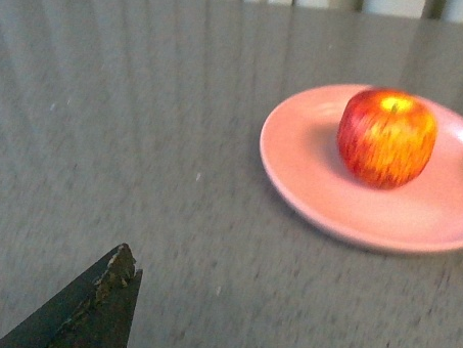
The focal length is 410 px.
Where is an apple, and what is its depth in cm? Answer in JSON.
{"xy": [387, 136], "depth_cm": 27.5}
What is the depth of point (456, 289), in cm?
25.4
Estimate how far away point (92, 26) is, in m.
0.546
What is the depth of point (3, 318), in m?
0.221
